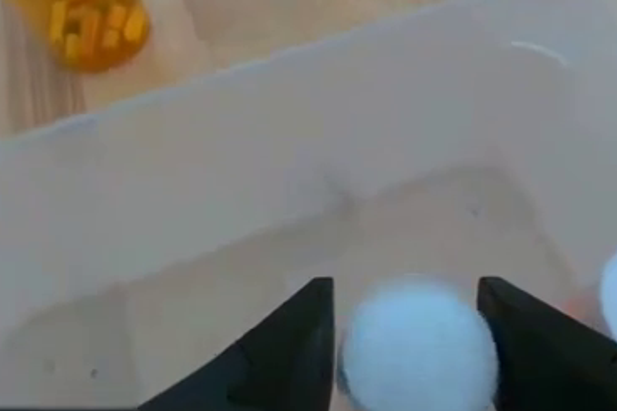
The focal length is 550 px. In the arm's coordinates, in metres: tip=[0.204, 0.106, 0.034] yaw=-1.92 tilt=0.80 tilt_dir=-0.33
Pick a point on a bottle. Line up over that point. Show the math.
Bottle: at (418, 356)
Going straight down, the gripper lands at: (405, 297)
Gap right in the image ≈ 0.001 m
Gap up in the image ≈ -0.014 m
Image right, in the arm's axes = (cos(yaw), sin(yaw)) = (cos(-1.92), sin(-1.92)) = (-0.342, -0.940)
Image up, in the arm's axes = (-sin(yaw), cos(yaw)) = (0.940, -0.342)
Move = gap right × image right + gap up × image up = 0.001 × (-0.342, -0.940) + (-0.014) × (0.940, -0.342) = (-0.014, 0.004) m
Goal = tip + move = (0.204, 0.106) + (-0.014, 0.004) = (0.190, 0.110) m
Distance to move = √((-0.014)² + 0.004²) = 0.015 m
Lined up before moving (within 0.02 m)? 0.015 < 0.02, so yes
